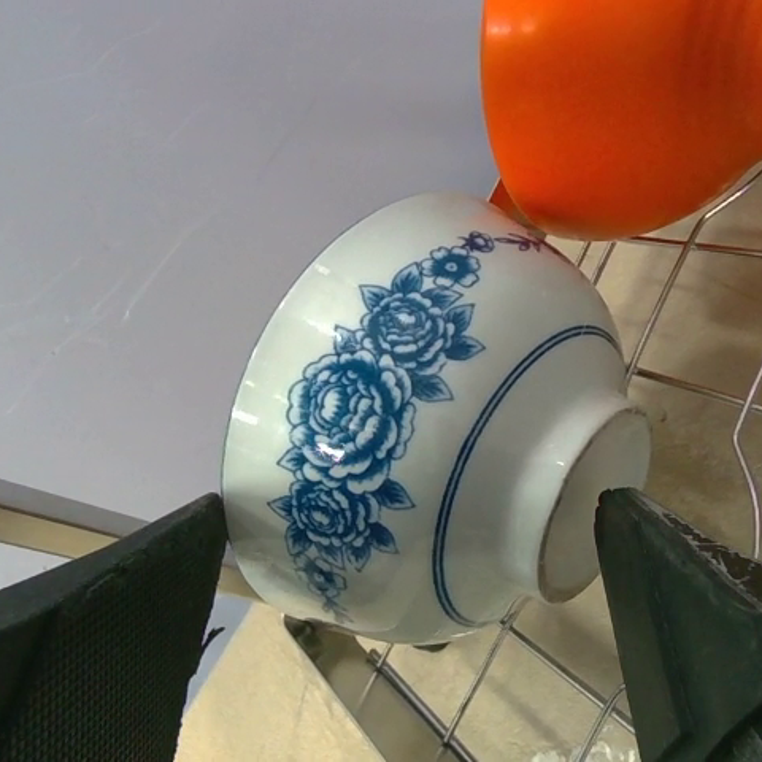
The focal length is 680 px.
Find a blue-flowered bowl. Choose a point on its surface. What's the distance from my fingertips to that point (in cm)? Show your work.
Where the fingertips would meet: at (423, 503), depth ~ 14.8 cm
Blue-flowered bowl: at (411, 429), depth ~ 12.6 cm
Forward = object depth - fingertip depth = 12.6 - 14.8 = -2.2 cm
Right of the fingertips ~ -0.1 cm
Down from the fingertips ~ -1.7 cm
Distance = sqrt(forward**2 + right**2 + down**2) = sqrt((-2.2)**2 + (-0.1)**2 + (-1.7)**2) = 2.8 cm
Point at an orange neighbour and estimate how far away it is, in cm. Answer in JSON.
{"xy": [634, 103], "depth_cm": 15.4}
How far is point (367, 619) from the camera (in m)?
0.143
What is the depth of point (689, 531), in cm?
11.5
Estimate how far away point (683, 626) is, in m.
0.098
